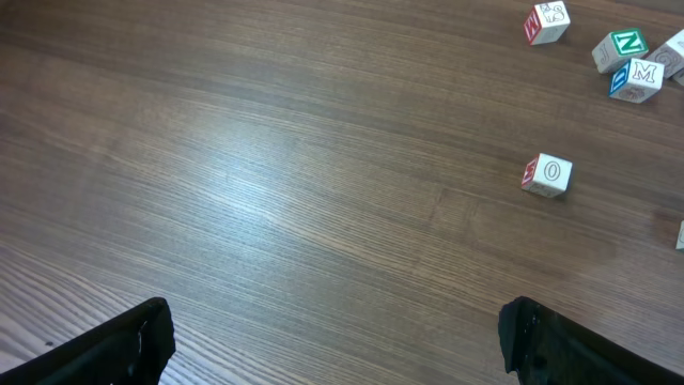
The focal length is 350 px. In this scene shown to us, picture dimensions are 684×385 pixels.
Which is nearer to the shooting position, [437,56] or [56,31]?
[437,56]

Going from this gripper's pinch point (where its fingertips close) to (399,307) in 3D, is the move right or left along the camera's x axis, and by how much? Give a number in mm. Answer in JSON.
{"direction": "right", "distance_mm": 55}

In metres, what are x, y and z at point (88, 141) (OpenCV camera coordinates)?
(-0.300, -0.061, 0.405)

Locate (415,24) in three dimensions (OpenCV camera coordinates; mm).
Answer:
(89, -208, 424)

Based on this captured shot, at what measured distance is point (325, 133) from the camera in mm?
389

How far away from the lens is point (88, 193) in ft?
1.27

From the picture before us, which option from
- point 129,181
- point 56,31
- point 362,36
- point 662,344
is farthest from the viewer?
point 56,31

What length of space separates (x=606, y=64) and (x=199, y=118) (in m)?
0.46

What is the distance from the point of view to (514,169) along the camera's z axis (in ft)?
1.20

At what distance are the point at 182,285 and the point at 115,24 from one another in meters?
0.36

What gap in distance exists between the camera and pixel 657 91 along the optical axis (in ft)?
1.25

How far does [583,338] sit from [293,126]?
14.03 inches

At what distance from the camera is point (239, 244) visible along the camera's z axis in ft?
1.18

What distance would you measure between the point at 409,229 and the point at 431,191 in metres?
0.05

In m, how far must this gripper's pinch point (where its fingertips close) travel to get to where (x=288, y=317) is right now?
0.26

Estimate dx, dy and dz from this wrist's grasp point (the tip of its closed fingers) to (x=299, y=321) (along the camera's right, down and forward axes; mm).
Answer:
(-41, 90, 240)

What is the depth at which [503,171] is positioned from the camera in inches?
14.39

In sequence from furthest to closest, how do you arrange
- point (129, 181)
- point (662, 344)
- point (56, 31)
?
point (56, 31)
point (129, 181)
point (662, 344)

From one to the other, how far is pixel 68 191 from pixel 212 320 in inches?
8.90

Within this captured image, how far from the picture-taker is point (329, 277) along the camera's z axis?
1.134 feet

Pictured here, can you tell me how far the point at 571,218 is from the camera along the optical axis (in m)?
0.35

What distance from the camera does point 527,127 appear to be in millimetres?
378

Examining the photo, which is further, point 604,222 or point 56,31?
point 56,31

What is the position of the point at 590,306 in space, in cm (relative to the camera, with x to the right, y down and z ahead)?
(23.4, 10.6, 32.4)

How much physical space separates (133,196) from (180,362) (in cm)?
18.3

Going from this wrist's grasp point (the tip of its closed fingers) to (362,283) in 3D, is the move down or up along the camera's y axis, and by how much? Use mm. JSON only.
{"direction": "down", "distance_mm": 55}

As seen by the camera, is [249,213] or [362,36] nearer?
[249,213]
